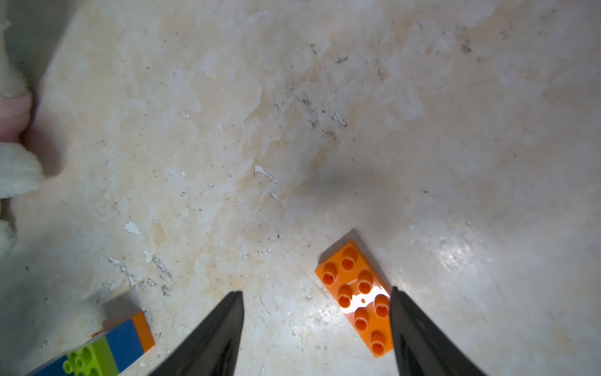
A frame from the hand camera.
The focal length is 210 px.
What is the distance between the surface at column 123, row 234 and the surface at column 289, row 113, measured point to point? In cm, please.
19.4

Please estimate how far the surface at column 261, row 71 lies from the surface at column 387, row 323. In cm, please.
17.5

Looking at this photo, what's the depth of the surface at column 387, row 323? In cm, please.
12.8

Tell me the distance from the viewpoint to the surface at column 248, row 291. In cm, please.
16.8

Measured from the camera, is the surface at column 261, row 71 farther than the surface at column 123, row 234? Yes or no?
no

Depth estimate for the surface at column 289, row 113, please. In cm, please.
14.7

